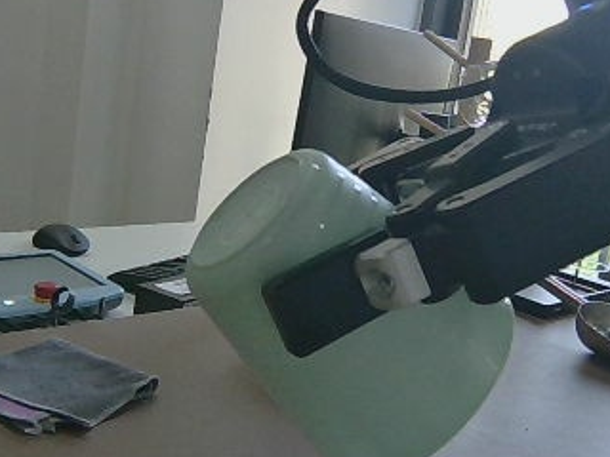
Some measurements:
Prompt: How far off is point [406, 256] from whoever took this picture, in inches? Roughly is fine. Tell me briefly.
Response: Point [406, 256] has a depth from the camera of 10 in.

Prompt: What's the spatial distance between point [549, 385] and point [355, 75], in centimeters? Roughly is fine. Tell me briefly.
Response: Measured point to point, point [549, 385] and point [355, 75] are 48 cm apart.

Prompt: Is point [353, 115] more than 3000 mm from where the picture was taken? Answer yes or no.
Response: no

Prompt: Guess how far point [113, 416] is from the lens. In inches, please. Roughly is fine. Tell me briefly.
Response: Relative to the camera, point [113, 416] sits at a depth of 27 in.

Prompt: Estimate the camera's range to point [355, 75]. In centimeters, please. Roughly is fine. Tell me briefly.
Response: In this image, the depth of point [355, 75] is roughly 116 cm.

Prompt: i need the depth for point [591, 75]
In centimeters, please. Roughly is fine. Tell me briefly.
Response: Point [591, 75] has a depth from the camera of 27 cm.

